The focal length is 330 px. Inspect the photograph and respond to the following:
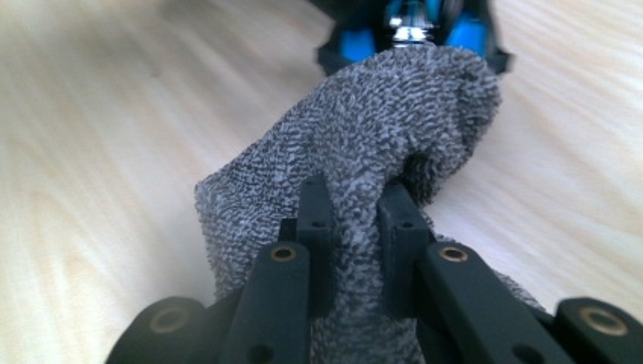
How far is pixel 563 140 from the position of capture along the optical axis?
0.13m

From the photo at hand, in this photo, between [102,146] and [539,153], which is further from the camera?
[102,146]

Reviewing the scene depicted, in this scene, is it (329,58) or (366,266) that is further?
(329,58)

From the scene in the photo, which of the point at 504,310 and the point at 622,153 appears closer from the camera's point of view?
the point at 504,310

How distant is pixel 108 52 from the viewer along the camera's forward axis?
188mm

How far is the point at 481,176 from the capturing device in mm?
130

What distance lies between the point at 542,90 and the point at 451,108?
84 mm

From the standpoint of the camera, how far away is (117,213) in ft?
0.48

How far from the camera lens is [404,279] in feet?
0.24

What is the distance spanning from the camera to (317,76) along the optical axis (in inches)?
6.29

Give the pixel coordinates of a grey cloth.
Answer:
(363,137)

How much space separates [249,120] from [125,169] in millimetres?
63

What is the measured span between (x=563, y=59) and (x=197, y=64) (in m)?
0.17

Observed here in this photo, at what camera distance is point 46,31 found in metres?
0.20

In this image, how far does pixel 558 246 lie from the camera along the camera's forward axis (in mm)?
116

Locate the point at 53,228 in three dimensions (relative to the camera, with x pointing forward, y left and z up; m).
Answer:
(0.148, 0.121, -0.021)

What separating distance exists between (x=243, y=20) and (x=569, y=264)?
0.618ft

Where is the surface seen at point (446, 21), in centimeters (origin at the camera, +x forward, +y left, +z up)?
(12.6, -4.8, 6.1)
